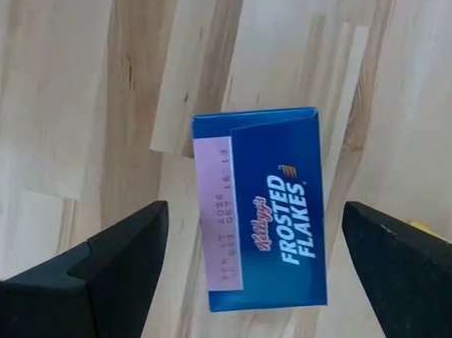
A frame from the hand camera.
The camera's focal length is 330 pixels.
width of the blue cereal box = 0.04 m
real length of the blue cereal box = 0.07 m
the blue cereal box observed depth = 0.11 m
